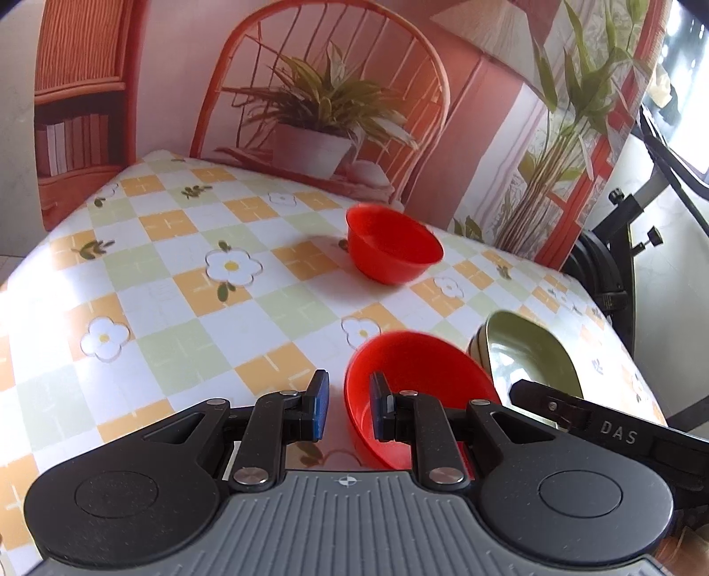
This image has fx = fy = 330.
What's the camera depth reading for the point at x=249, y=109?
0.48 metres
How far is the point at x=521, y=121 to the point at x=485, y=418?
0.68 metres
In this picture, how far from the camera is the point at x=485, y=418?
0.08 metres
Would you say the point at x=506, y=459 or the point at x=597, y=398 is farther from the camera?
the point at x=597, y=398
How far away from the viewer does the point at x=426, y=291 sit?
0.39 metres
